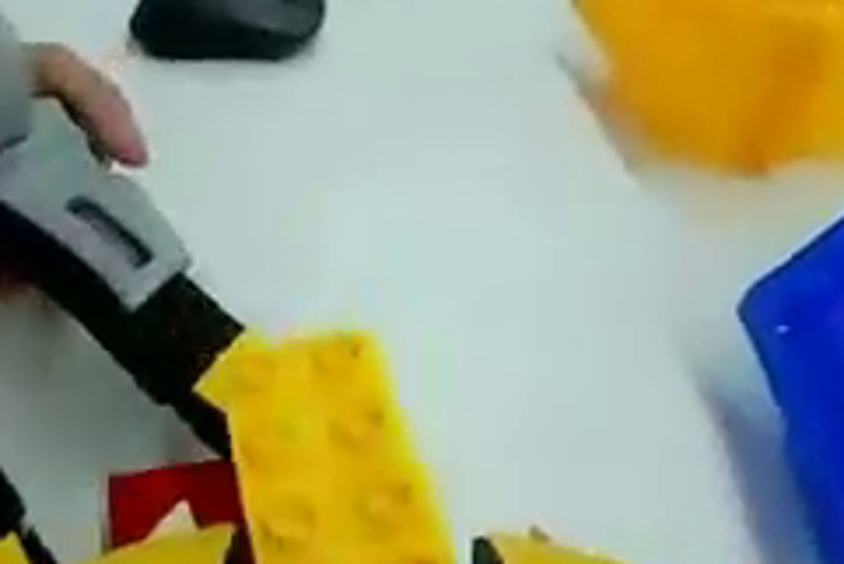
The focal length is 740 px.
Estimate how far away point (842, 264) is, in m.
0.168
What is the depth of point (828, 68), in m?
0.248
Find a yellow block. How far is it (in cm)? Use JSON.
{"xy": [337, 506], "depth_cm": 11.3}
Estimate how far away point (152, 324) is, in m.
0.159
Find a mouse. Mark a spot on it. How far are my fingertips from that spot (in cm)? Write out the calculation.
Where the fingertips would meet: at (419, 490), depth ≈ 12.8 cm
Mouse: at (197, 8), depth ≈ 33.9 cm
Forward = object depth - fingertip depth = 33.9 - 12.8 = 21.1 cm
Right of the fingertips ≈ -8.8 cm
Down from the fingertips ≈ -14.1 cm
Straight-line distance = √(forward² + right² + down²) = √(21.1² + (-8.8)² + (-14.1)²) = 26.9 cm
